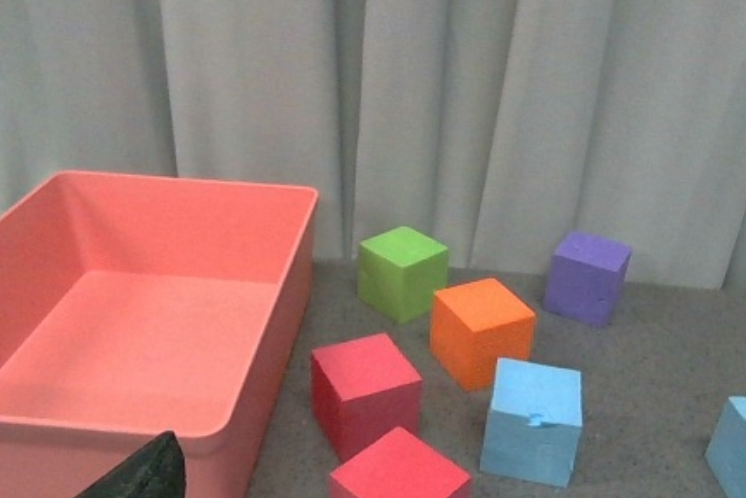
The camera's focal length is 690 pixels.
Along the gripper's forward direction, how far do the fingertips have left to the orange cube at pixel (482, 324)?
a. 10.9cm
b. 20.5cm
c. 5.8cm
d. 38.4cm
d.

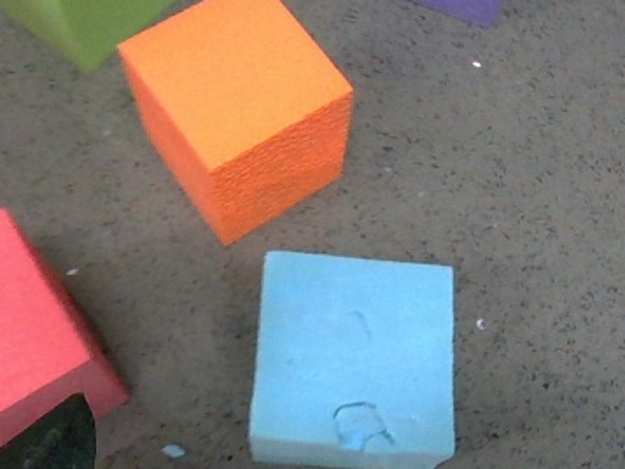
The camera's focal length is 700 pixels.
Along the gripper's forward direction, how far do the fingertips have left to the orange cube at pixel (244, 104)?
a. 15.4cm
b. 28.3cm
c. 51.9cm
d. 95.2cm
a.

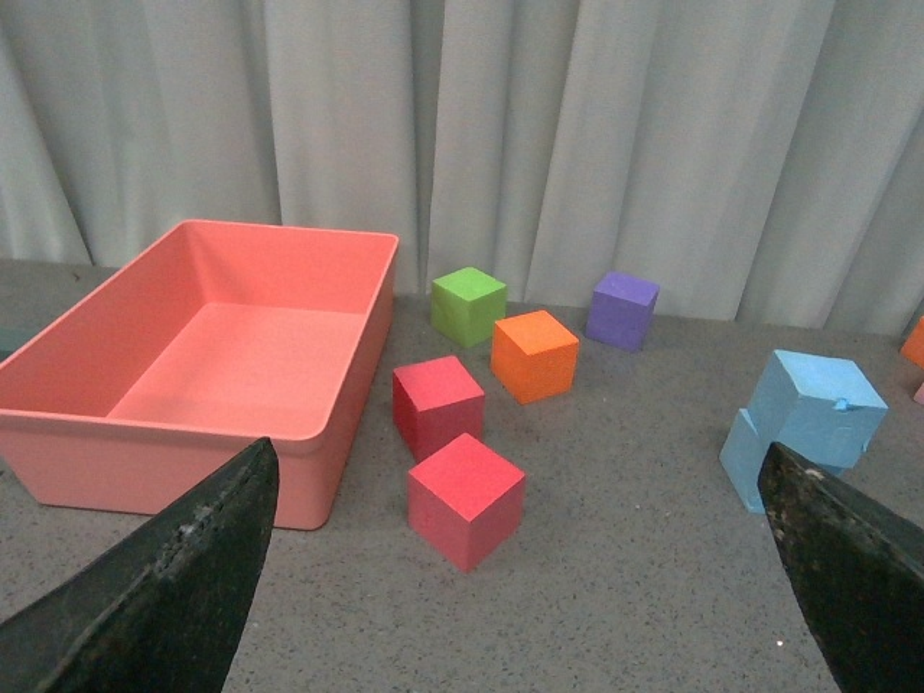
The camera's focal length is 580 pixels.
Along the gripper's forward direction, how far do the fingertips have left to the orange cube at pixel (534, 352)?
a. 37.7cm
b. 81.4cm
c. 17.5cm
a.

